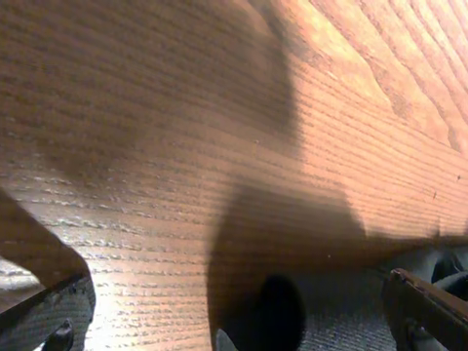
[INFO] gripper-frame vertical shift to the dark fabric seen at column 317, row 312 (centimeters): down 2
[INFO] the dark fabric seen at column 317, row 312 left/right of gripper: right
